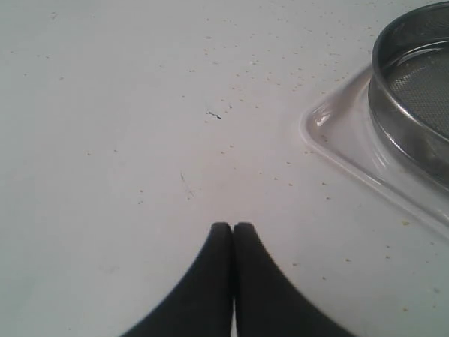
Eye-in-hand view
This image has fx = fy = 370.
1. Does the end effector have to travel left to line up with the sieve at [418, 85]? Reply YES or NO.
NO.
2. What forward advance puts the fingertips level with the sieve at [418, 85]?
~220 mm.
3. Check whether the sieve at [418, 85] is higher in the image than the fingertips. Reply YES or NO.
YES.
